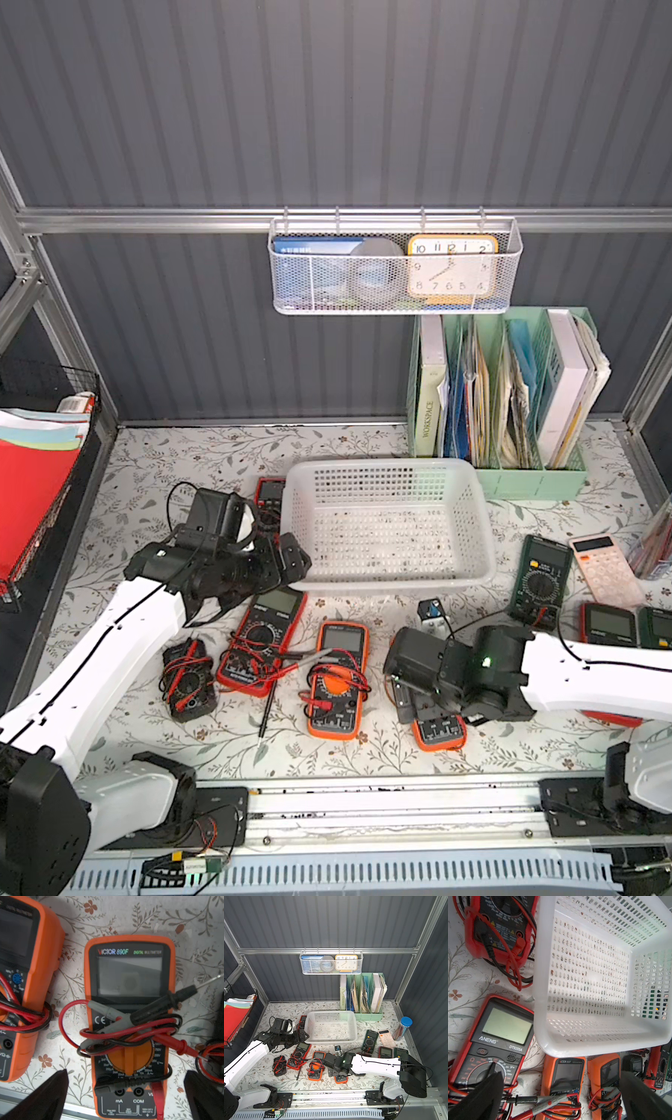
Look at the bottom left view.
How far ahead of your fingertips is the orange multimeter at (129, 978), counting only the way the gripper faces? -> 60 millimeters forward.
